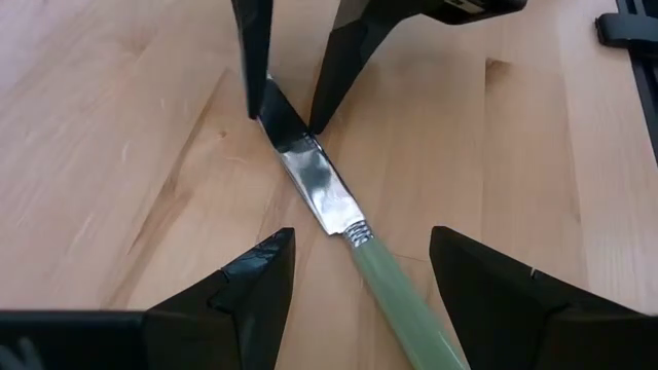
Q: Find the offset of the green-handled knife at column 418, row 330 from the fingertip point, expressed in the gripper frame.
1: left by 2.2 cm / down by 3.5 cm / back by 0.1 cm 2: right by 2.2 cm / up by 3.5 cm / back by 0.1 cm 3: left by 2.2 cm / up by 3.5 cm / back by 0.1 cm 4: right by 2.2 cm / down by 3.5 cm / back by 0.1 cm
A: 4
